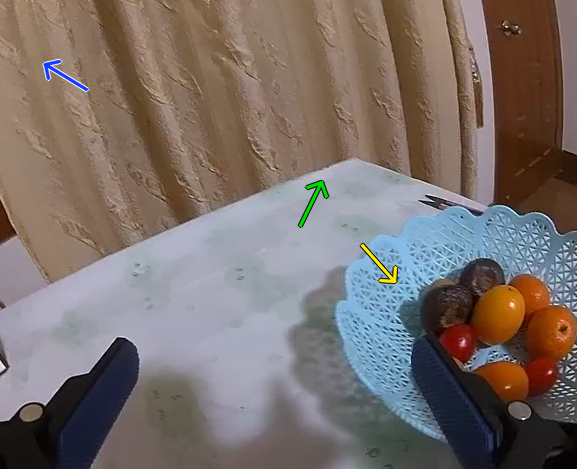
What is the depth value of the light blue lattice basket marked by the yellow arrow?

0.264 metres

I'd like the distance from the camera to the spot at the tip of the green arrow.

0.511 metres

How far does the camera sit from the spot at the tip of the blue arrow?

0.419 metres

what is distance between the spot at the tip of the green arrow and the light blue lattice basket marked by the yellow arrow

0.276 metres

